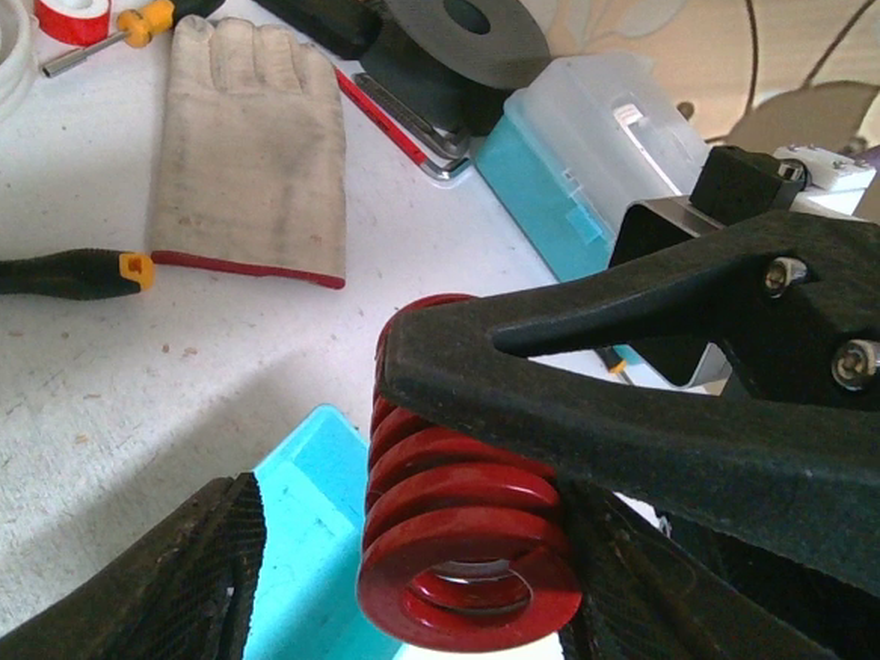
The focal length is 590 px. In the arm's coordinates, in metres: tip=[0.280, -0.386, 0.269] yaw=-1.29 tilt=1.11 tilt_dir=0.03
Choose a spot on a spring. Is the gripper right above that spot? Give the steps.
Spring: at (467, 539)
Going straight down, the gripper lands at: (410, 511)
Error right in the image ≈ 0.003 m
Error up in the image ≈ -0.006 m
Image right, in the arm's axes = (cos(yaw), sin(yaw)) = (cos(-1.29), sin(-1.29)) = (0.277, -0.961)
Image up, in the arm's axes = (-sin(yaw), cos(yaw)) = (0.961, 0.277)
Move = error right × image right + error up × image up = 0.003 × (0.277, -0.961) + (-0.006) × (0.961, 0.277) = (-0.005, -0.005) m
New position = tip + move = (0.280, -0.386) + (-0.005, -0.005) = (0.275, -0.391) m
Length of the move = √((-0.005)² + (-0.005)²) = 0.007 m
Lined up (within 0.02 m)? 0.007 < 0.02, so yes
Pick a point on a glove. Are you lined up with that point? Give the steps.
Glove: at (249, 133)
Going straight down, the gripper lands at: (410, 511)
Error right in the image ≈ -0.024 m
Error up in the image ≈ 0.327 m
Image right, in the arm's axes = (cos(yaw), sin(yaw)) = (cos(-1.29), sin(-1.29)) = (0.277, -0.961)
Image up, in the arm's axes = (-sin(yaw), cos(yaw)) = (0.961, 0.277)
Move = error right × image right + error up × image up = -0.024 × (0.277, -0.961) + 0.327 × (0.961, 0.277) = (0.308, 0.114) m
New position = tip + move = (0.280, -0.386) + (0.308, 0.114) = (0.588, -0.272) m
Length of the move = √(0.308² + 0.114²) = 0.328 m
Lined up (within 0.02 m)? 0.328 ≥ 0.02, so no
